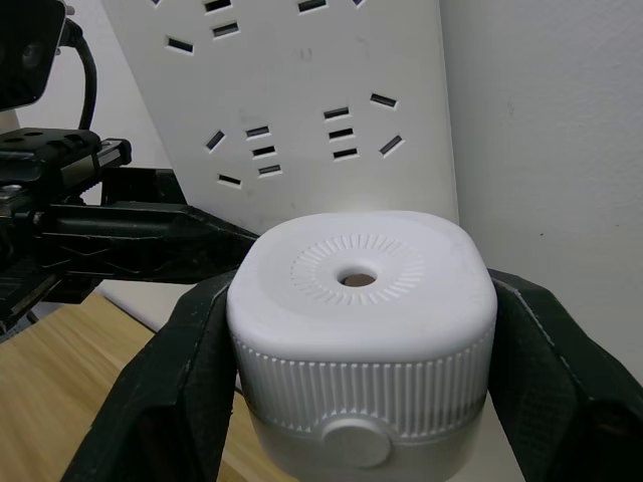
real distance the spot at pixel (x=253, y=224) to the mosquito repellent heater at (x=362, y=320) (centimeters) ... 6.1
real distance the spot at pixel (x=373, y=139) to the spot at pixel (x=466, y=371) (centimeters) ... 6.3
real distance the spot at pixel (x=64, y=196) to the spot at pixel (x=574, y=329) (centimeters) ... 14.4
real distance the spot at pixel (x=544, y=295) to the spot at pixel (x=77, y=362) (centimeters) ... 50.4
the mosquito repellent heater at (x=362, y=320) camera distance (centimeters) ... 7.0
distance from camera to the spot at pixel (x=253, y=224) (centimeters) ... 12.0
